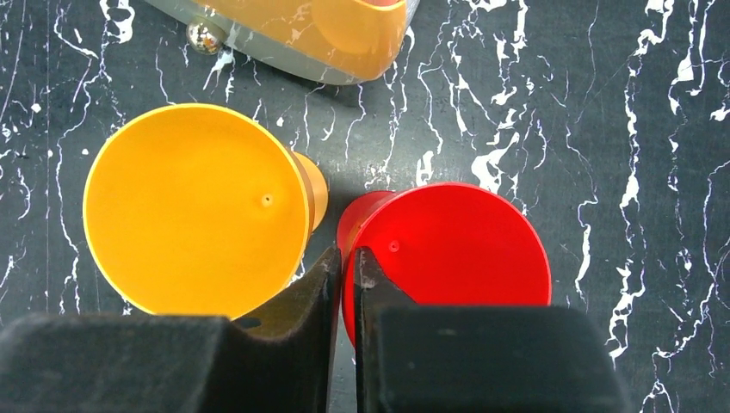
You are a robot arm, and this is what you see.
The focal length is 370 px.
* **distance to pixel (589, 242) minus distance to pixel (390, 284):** 22 cm
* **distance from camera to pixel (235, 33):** 23 cm
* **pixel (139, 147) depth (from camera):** 14 cm
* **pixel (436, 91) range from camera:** 30 cm
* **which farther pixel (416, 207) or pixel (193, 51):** Pixel (193, 51)
